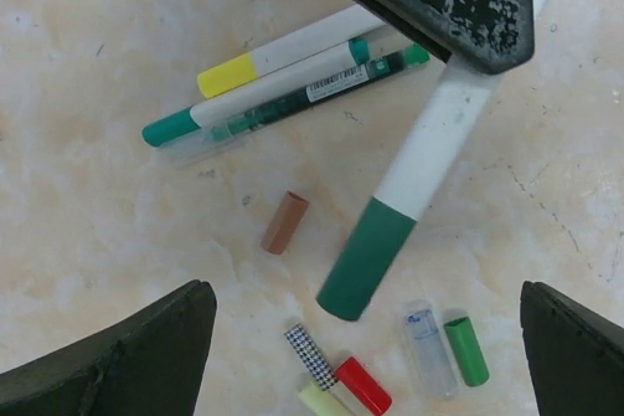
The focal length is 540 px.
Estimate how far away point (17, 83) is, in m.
0.299
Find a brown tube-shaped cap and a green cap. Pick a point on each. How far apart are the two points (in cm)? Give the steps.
Brown tube-shaped cap: at (289, 214), depth ≈ 26.0 cm
Green cap: at (457, 328), depth ≈ 24.4 cm
Gap in the image plane ≈ 9.4 cm
Depth gap = 26.0 - 24.4 = 1.6 cm
Distance = √(gap in the image plane² + depth gap²) = √(9.4² + 1.6²) = 9.5 cm
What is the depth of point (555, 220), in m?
0.240
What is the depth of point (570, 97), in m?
0.233
